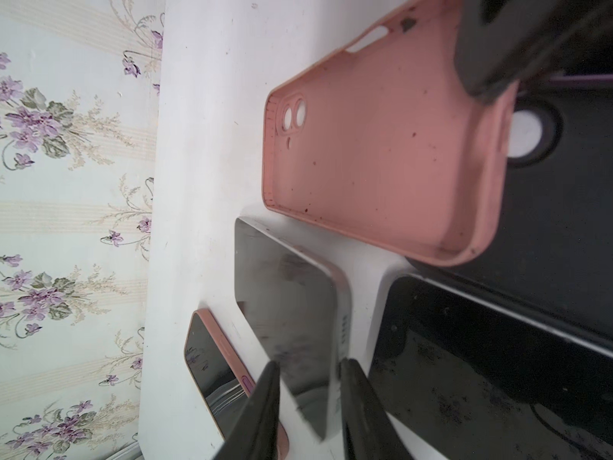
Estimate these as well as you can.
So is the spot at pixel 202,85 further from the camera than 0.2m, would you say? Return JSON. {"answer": true}
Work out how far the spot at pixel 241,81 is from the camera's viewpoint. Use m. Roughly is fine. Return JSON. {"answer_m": 0.21}
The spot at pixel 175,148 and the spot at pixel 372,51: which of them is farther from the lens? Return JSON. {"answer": "spot at pixel 175,148"}
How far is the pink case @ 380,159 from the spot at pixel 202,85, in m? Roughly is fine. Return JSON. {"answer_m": 0.23}
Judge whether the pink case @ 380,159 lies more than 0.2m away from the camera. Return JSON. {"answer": false}
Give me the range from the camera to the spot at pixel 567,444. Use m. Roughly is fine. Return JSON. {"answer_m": 0.09}
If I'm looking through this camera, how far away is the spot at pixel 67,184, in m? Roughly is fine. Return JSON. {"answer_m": 0.33}
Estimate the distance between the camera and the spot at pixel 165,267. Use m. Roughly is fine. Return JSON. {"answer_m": 0.35}
